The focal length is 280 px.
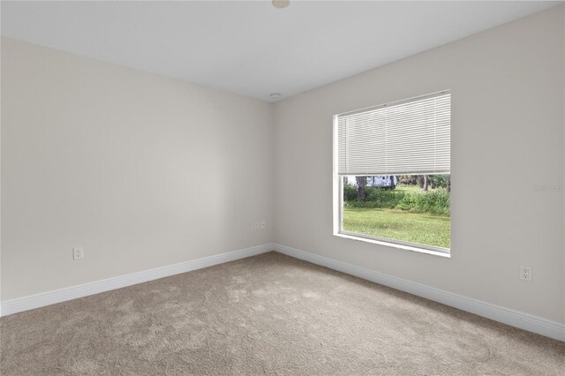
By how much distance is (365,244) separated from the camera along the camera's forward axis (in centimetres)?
343

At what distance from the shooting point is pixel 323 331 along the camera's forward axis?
227cm

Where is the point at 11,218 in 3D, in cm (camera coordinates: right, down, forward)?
(-249, 28, 258)

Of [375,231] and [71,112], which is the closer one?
[71,112]

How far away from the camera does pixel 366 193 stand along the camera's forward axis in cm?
558

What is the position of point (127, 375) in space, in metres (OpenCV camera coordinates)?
(-0.98, 1.18, 1.76)

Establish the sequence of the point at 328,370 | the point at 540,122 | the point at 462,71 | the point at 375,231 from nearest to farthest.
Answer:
the point at 328,370 → the point at 540,122 → the point at 462,71 → the point at 375,231

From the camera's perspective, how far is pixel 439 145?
2848 millimetres

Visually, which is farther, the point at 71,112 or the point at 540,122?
the point at 71,112

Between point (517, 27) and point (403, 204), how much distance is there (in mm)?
3282

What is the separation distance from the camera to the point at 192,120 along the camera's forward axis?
3.82 meters

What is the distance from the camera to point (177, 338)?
7.13 ft

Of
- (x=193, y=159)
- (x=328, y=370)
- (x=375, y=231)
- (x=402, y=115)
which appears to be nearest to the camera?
(x=328, y=370)

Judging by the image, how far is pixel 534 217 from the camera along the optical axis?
2.25m

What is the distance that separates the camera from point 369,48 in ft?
9.21

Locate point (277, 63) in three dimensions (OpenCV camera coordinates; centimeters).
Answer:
(-5, -140, 313)

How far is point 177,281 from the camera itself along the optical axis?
341 centimetres

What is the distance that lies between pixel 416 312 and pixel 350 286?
78 cm

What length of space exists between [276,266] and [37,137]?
3.05m

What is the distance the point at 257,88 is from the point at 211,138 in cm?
97

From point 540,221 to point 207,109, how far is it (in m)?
3.82

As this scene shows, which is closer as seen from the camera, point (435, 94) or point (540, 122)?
point (540, 122)

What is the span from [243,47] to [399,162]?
208 cm
